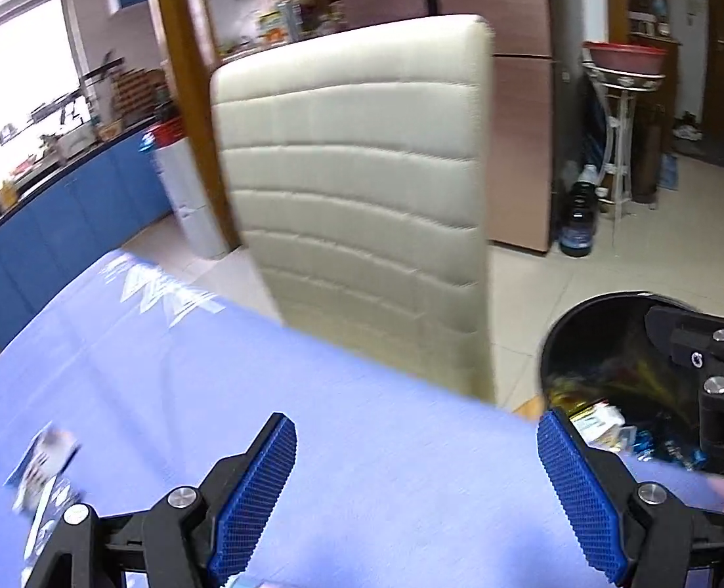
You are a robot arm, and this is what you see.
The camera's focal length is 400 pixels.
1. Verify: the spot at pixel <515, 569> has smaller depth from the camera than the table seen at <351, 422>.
yes
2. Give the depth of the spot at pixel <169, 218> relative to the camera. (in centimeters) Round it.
about 289 cm
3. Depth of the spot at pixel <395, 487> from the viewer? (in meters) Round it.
about 0.19 m
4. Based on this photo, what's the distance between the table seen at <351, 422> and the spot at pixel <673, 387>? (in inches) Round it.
about 16 in
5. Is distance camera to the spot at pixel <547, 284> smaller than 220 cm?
yes
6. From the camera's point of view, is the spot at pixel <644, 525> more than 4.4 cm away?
yes
